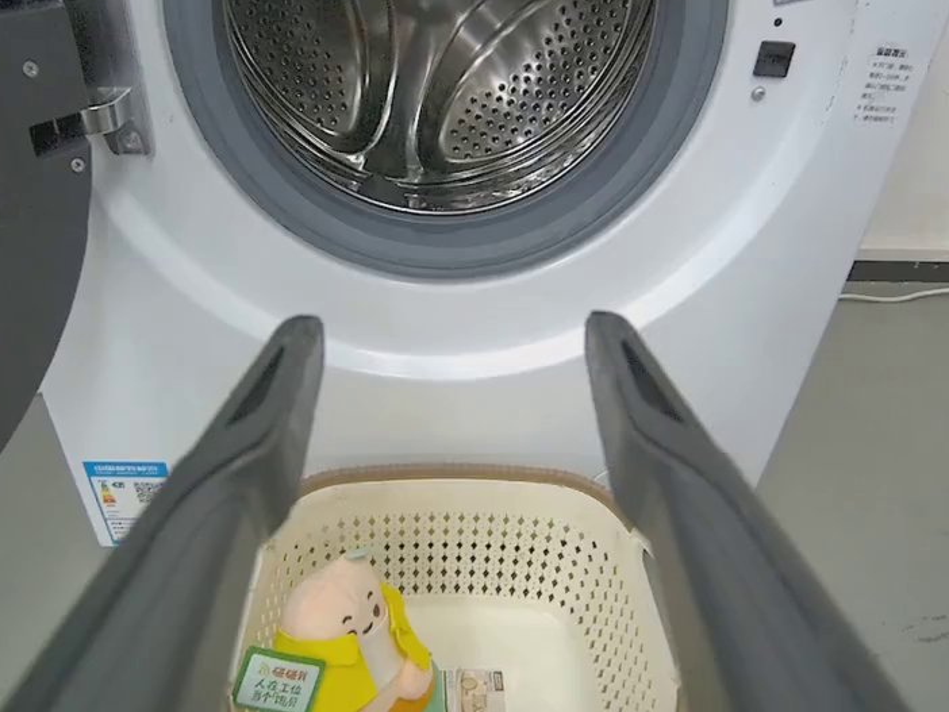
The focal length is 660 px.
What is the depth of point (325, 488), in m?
0.521
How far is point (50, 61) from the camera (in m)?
0.334
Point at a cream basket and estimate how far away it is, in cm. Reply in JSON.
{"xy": [503, 543], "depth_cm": 57.0}
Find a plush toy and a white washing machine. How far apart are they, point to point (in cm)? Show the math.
Plush toy: pixel (346, 627), depth ≈ 43.1 cm
White washing machine: pixel (88, 97), depth ≈ 36.1 cm
Gap across the image ≈ 35.4 cm
Depth gap = 43.1 − 36.1 = 7.0 cm
Straight-line distance = √(gap across the image² + depth gap²) = √(35.4² + 7.0²) = 36.1 cm
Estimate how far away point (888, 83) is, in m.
0.402
